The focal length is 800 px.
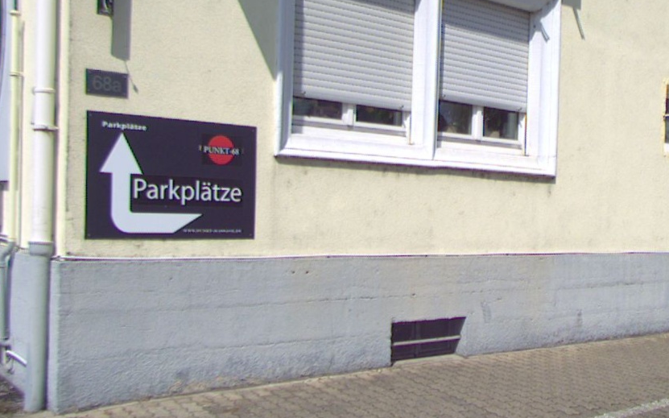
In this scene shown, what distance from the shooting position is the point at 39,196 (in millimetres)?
5442

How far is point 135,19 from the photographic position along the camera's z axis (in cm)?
562

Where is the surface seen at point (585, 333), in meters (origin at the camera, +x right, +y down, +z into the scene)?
(2.61, 1.25, 8.04)

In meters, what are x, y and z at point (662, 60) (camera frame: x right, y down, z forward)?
(3.73, -1.63, 8.75)

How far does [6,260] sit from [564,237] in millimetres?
5028

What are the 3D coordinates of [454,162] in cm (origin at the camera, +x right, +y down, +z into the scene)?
(108, -40, 711)

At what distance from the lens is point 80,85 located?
214 inches

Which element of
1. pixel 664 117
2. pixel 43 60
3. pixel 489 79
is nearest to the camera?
pixel 43 60

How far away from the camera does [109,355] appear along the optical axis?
18.1 feet

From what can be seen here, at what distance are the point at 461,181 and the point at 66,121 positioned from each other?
3.37 m

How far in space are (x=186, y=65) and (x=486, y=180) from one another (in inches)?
117

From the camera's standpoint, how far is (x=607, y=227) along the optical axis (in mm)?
8298

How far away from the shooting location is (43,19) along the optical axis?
5.44 m

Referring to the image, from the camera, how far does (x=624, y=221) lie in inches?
333

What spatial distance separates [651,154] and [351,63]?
3979 mm

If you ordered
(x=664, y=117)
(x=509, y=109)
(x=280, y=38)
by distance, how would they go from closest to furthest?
1. (x=280, y=38)
2. (x=509, y=109)
3. (x=664, y=117)

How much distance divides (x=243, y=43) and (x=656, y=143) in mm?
5095

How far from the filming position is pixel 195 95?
584cm

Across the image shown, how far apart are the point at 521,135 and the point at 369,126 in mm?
1854

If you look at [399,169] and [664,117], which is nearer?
[399,169]

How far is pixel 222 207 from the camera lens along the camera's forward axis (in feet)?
19.5

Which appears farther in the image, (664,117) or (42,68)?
(664,117)
